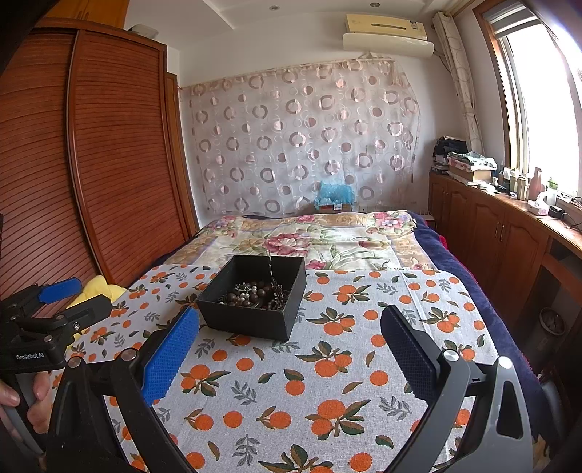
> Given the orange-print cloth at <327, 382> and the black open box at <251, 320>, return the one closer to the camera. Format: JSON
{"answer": "orange-print cloth"}
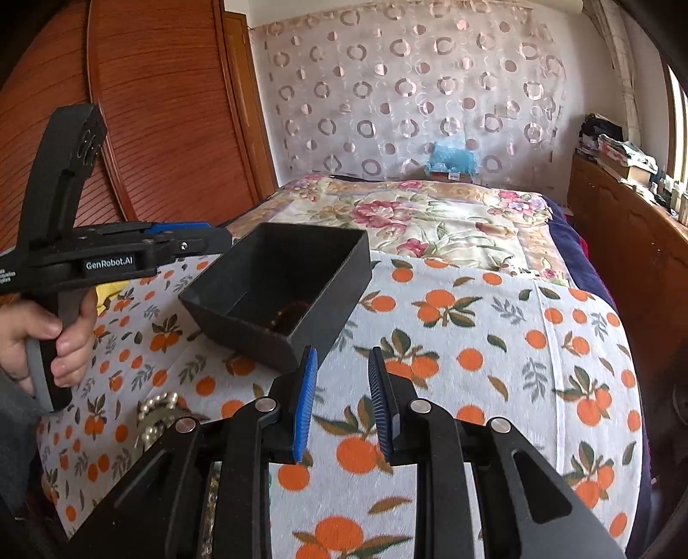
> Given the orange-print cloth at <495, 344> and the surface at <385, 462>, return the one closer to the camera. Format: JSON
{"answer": "surface at <385, 462>"}
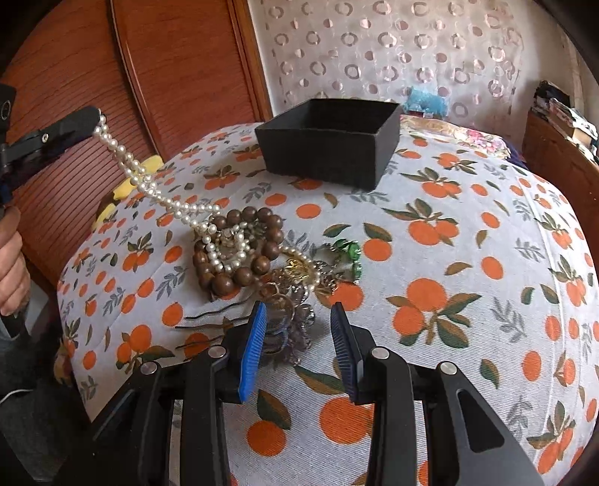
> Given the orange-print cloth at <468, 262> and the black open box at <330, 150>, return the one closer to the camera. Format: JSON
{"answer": "orange-print cloth"}
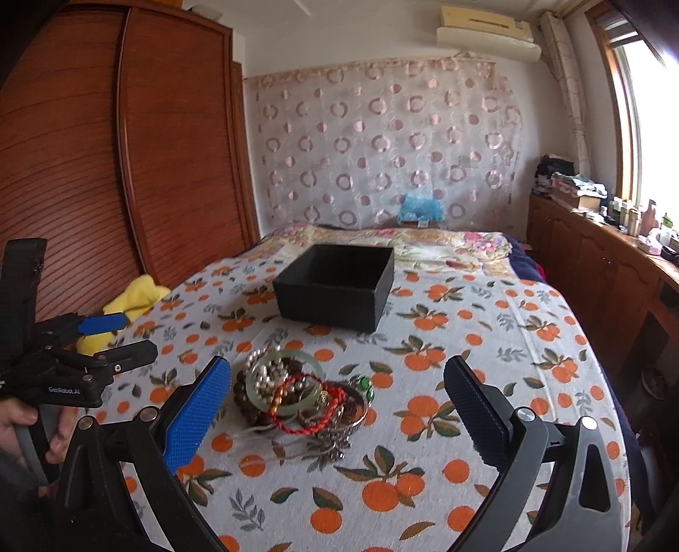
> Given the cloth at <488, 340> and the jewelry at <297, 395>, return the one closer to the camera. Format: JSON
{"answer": "jewelry"}
